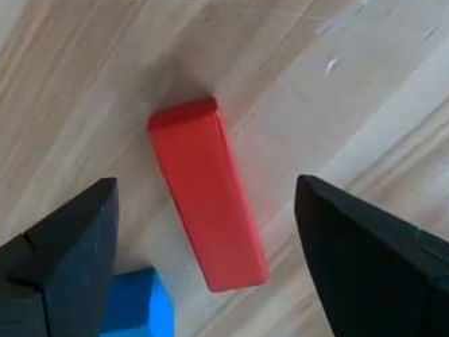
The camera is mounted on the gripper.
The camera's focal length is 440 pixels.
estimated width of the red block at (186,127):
2.4 centimeters
